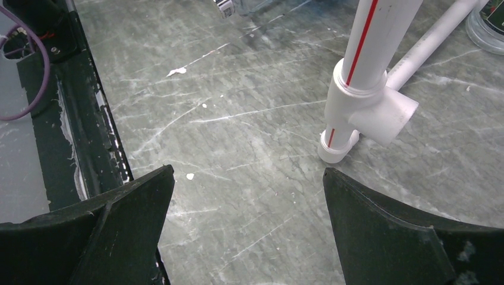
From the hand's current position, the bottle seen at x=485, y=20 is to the right.
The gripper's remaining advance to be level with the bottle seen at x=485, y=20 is 25.0 centimetres.
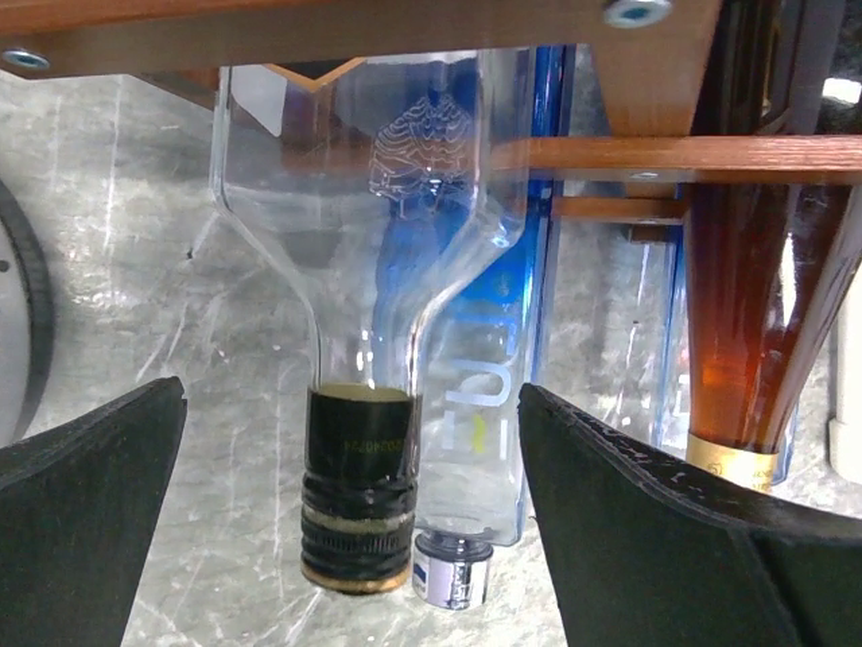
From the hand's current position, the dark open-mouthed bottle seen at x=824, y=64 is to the right.
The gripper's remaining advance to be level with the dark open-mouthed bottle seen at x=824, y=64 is 9.9 centimetres.
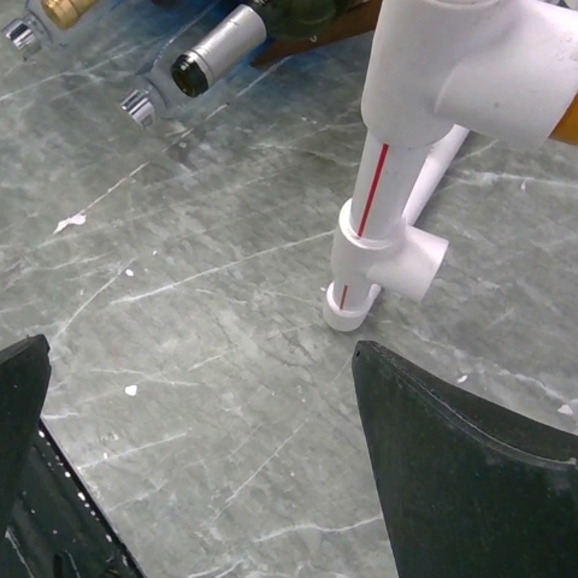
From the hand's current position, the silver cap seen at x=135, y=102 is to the left.
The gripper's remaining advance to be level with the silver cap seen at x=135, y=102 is 31.9 centimetres.
